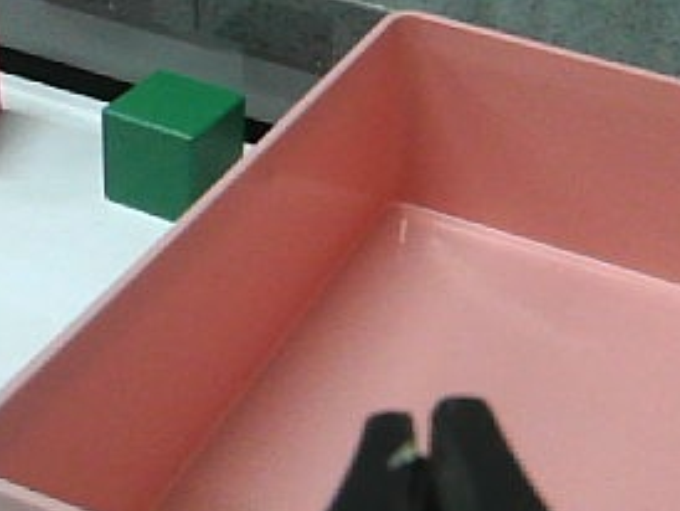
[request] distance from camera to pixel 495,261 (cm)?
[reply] 56.3 cm
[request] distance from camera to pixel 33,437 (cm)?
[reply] 34.8 cm
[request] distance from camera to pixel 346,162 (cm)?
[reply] 52.0 cm
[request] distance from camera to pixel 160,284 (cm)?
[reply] 39.2 cm
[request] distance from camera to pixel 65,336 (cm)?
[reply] 35.3 cm
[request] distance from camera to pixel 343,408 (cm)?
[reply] 47.7 cm
